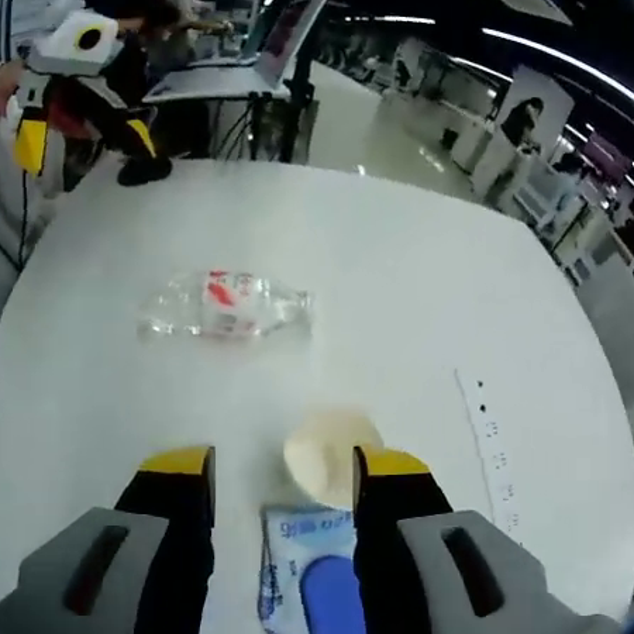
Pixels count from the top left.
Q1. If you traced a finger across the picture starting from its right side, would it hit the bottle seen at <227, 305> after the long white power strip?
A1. yes

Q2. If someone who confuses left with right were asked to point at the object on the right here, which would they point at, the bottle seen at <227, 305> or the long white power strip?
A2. the bottle

